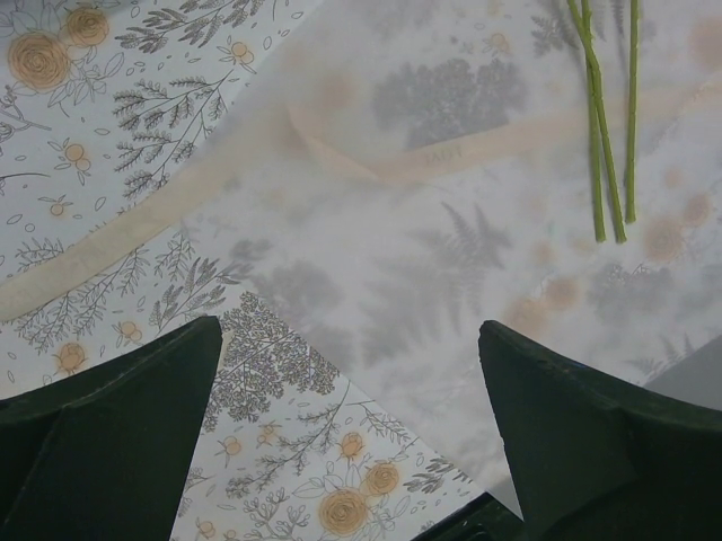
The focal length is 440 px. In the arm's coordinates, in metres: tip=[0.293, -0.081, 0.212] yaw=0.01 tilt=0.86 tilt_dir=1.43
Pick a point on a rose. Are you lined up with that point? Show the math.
Rose: at (38, 61)
Where the gripper would land if it went straight down: (309, 290)
Offset right in the picture ≈ -0.187 m
Offset up in the picture ≈ 0.160 m
Picture right, in the arm's axes = (cos(yaw), sin(yaw)) = (cos(0.01), sin(0.01)) = (1.000, 0.010)
Picture up, in the arm's axes = (-sin(yaw), cos(yaw)) = (-0.010, 1.000)
Move = offset right · picture right + offset up · picture up = -0.187 · (1.000, 0.010) + 0.160 · (-0.010, 1.000) = (-0.189, 0.158) m
New position = tip + move = (0.293, -0.081) + (-0.189, 0.158) = (0.104, 0.077) m
Distance to move = √((-0.189)² + 0.158²) = 0.246 m
Lined up (within 0.02 m)? 0.246 ≥ 0.02, so no
